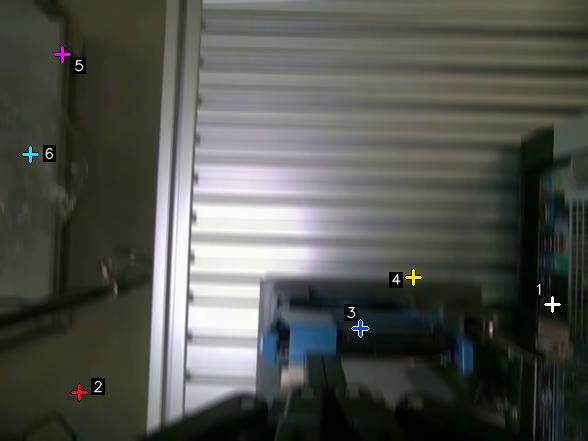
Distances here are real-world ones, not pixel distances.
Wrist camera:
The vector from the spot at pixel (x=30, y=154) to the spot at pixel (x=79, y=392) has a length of 77 centimeters.
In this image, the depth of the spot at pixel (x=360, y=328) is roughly 21 centimeters.
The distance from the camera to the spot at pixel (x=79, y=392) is 118 centimeters.
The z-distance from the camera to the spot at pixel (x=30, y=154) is 105 centimeters.
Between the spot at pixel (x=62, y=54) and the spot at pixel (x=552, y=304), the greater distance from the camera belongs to the spot at pixel (x=62, y=54).
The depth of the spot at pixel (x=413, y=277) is 35 centimeters.
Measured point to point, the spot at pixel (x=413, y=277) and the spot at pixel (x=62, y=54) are 134 centimeters apart.
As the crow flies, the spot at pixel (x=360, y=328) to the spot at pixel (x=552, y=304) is 22 centimeters.
